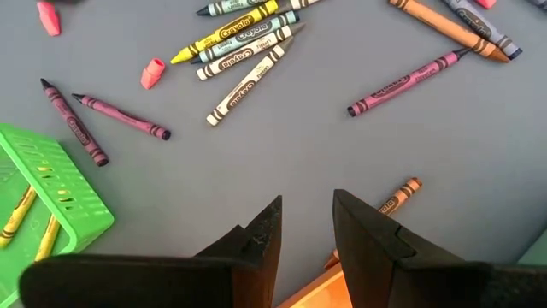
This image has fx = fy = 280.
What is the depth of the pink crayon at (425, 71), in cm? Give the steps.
Actual size ≈ 9.2 cm
Endpoints: (350, 113), (468, 48)
Size in pixels = sqrt((468 - 350)^2 + (113 - 48)^2) = 135 px
Distance from the camera = focal length * actual size / size in pixels = 280 * 9.2 / 135 = 19.1 cm
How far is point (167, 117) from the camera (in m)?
0.222
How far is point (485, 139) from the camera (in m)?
0.192
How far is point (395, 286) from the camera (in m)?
0.060
